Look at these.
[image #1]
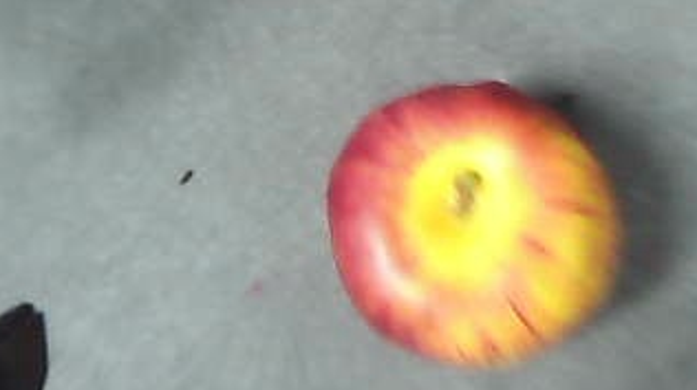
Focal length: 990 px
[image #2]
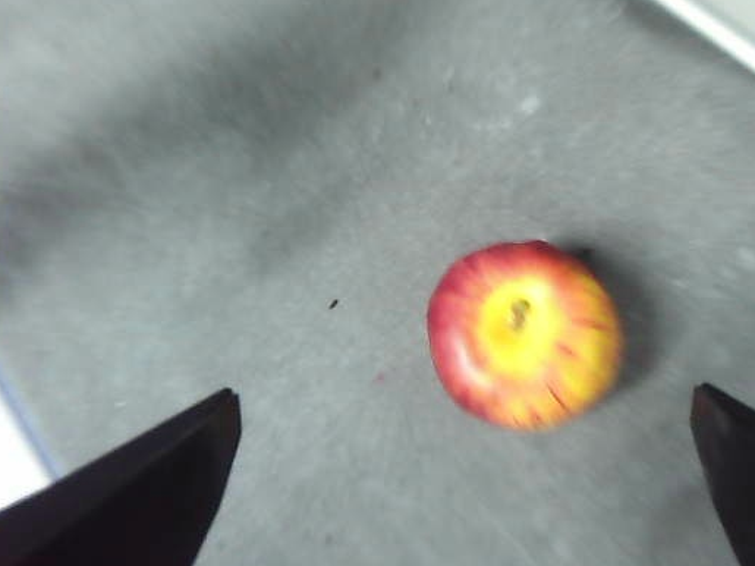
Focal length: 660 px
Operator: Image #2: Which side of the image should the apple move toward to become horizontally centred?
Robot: left
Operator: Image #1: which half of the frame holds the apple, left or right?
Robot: right
